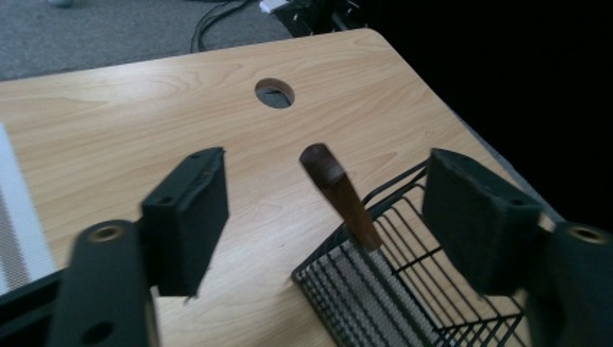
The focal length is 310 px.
the point at (143, 139) or the point at (295, 323) nearer to camera
the point at (295, 323)
What is the depth value of the point at (405, 155)?
391 millimetres
Any idea how far the point at (405, 155) is from the point at (143, 139)?
293 millimetres
Can you tell if the point at (169, 39) is closer to the camera than the point at (127, 263)?
no
Camera distance of the point at (2, 252)?
216 millimetres
For this image, determine the depth of the point at (317, 269).
260 millimetres
